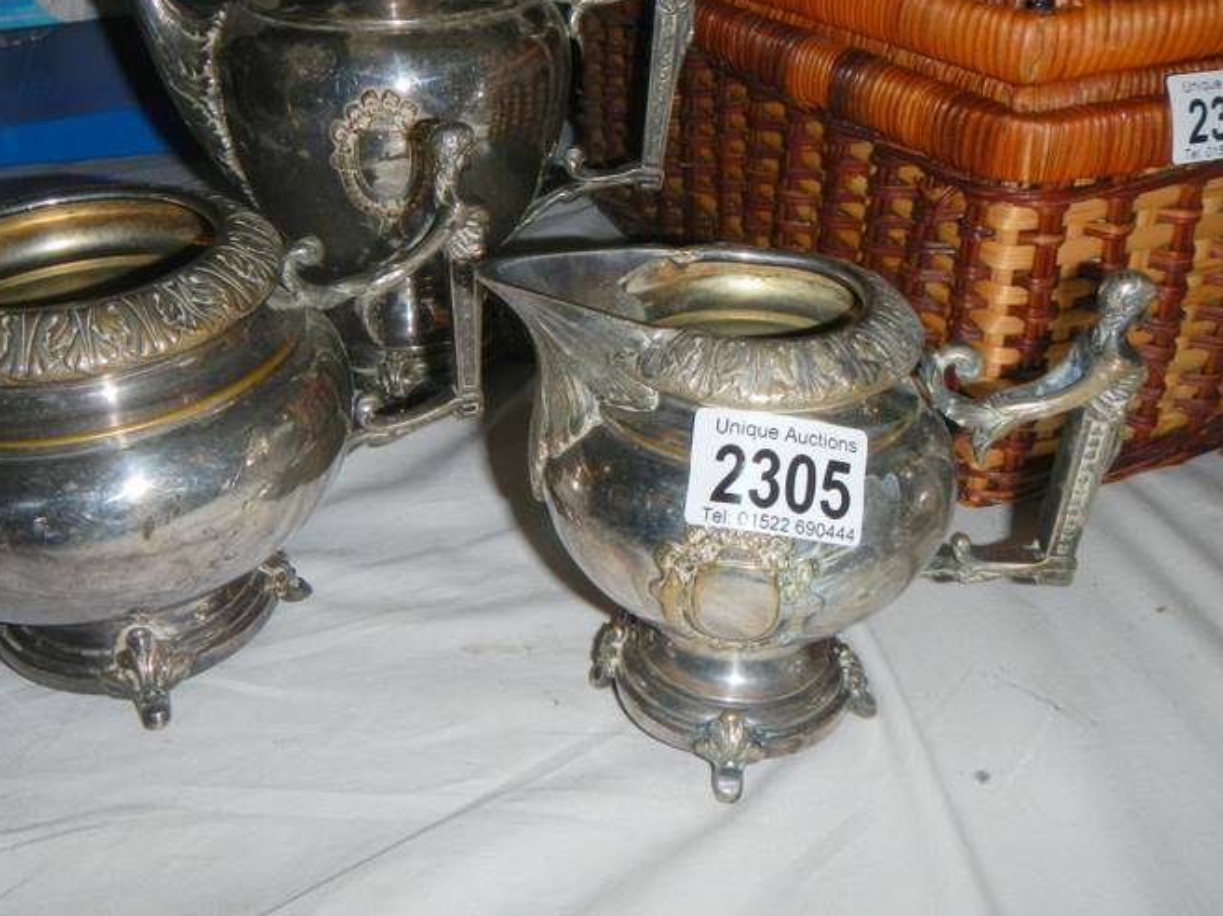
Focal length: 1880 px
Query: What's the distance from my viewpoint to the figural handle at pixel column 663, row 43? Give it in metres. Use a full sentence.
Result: The estimated depth of the figural handle at pixel column 663, row 43 from the camera is 0.544 metres.
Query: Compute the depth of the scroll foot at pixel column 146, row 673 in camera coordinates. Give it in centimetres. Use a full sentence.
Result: In this image, the depth of the scroll foot at pixel column 146, row 673 is roughly 44.1 centimetres.
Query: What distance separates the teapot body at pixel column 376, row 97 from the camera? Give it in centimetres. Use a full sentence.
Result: The z-distance from the camera to the teapot body at pixel column 376, row 97 is 49.1 centimetres.
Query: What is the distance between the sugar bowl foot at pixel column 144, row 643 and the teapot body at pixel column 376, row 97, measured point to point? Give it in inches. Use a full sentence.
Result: The estimated distance from the teapot body at pixel column 376, row 97 to the sugar bowl foot at pixel column 144, row 643 is 6.0 inches.
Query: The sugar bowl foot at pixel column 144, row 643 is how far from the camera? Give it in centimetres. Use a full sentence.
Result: Seen from the camera, the sugar bowl foot at pixel column 144, row 643 lies at a depth of 44.2 centimetres.
